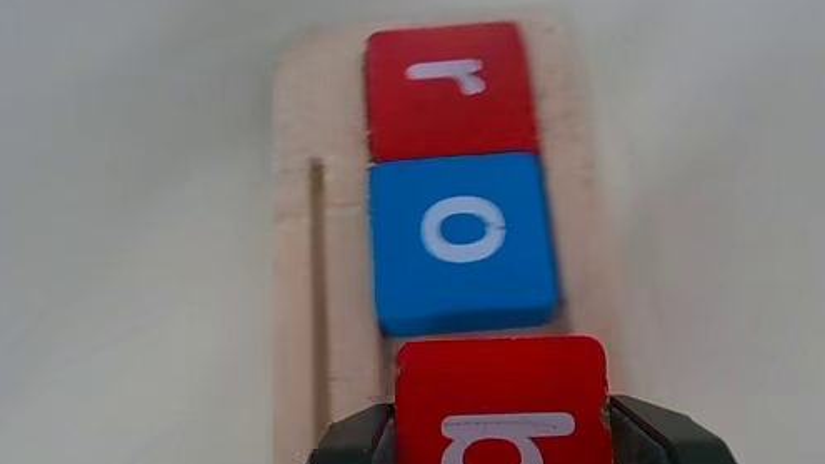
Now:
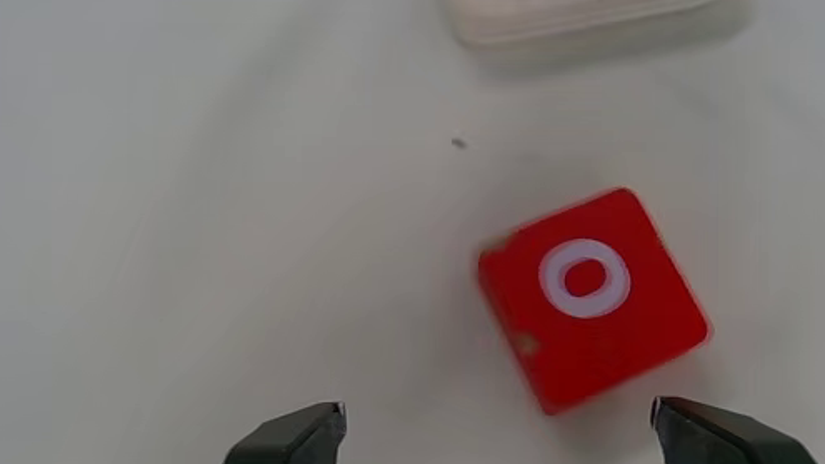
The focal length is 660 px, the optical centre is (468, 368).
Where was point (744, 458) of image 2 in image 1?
on the gripper
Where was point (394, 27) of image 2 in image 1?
out of view
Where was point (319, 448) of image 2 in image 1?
on the gripper
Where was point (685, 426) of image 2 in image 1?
on the gripper
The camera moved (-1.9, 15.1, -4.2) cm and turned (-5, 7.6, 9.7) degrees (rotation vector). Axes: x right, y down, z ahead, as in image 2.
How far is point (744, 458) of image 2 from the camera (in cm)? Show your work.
Same point in image 1: it moves with the camera, so can't triangulate
Estimated depth ≈ 7.5 cm
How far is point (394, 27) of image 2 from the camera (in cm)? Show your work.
Same point in image 1: out of view, so can't triangulate
Estimated depth ≈ 14.0 cm
